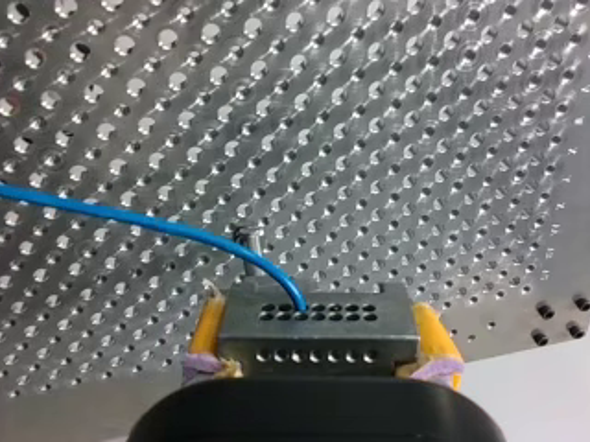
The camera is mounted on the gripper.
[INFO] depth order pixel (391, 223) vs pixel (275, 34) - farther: pixel (391, 223)
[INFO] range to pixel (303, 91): 28.7 cm
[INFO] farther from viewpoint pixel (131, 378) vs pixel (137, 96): pixel (131, 378)
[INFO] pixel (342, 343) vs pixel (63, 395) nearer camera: pixel (342, 343)
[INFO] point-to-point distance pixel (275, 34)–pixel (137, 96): 7.4 cm
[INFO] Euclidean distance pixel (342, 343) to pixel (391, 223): 23.7 cm
